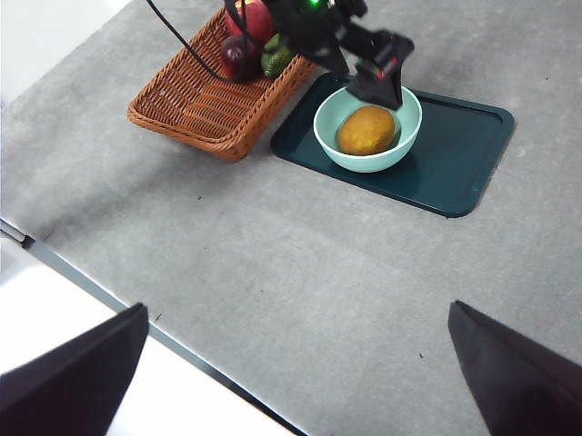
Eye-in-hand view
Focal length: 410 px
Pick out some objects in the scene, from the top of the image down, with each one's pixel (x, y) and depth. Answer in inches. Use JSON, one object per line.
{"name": "red apple", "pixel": [260, 25], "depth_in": 23.5}
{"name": "green avocado", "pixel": [273, 64], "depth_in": 22.1}
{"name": "brown wicker basket", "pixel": [182, 102], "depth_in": 23.8}
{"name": "light green bowl", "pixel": [333, 112], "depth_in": 19.3}
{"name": "dark green tray", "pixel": [458, 145], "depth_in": 18.8}

